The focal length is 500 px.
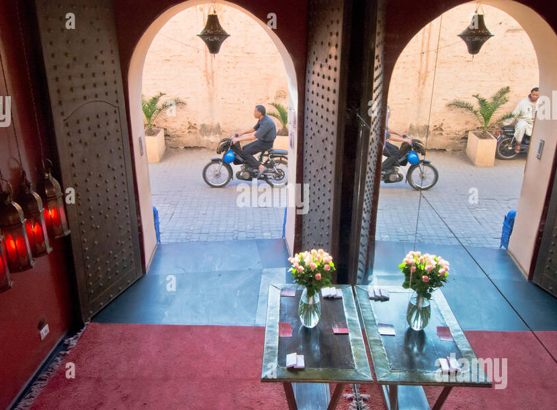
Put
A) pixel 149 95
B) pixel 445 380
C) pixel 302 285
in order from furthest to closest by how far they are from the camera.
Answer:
pixel 149 95 > pixel 302 285 > pixel 445 380

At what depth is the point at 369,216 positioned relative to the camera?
24.0ft

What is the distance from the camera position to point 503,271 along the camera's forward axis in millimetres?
8041

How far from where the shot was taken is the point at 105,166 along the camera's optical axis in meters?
6.55

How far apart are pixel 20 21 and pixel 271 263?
491 cm

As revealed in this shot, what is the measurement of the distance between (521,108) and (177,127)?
1041cm

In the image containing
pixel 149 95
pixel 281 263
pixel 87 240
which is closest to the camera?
pixel 87 240

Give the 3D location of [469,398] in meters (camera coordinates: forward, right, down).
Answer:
(5.42, 2.08, 2.10)

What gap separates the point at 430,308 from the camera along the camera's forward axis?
5.32 meters

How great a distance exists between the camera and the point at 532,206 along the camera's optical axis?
25.5 ft

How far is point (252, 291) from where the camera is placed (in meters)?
7.51

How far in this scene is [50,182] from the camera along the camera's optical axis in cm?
517

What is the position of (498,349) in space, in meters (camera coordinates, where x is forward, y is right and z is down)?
(6.25, 2.75, 1.81)

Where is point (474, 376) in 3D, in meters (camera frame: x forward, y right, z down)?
(4.51, 1.76, 1.55)

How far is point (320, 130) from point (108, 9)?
305cm

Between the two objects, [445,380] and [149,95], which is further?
[149,95]

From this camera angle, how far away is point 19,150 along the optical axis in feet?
17.0

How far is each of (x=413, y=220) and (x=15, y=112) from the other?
765 centimetres

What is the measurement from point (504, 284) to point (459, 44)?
31.9 feet

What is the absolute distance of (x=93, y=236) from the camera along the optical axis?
6487 millimetres

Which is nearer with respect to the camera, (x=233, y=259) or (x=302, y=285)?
(x=302, y=285)

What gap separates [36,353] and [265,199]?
670 centimetres

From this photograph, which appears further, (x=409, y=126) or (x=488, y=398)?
(x=409, y=126)
